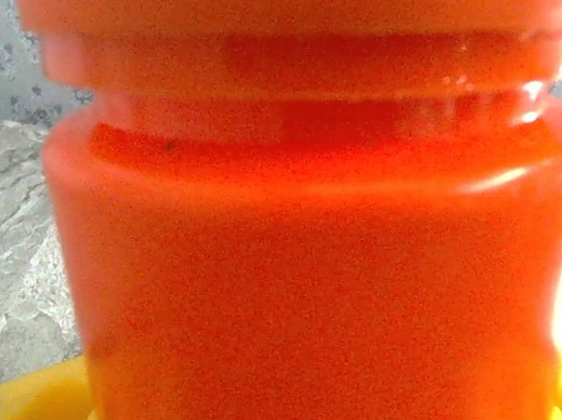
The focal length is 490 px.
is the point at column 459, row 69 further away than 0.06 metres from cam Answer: no
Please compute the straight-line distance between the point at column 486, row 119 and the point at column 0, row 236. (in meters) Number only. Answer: 0.424
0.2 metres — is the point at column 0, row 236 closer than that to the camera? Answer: no
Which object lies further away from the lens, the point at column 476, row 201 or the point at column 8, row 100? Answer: point at column 8, row 100
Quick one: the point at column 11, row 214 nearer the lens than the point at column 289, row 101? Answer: no
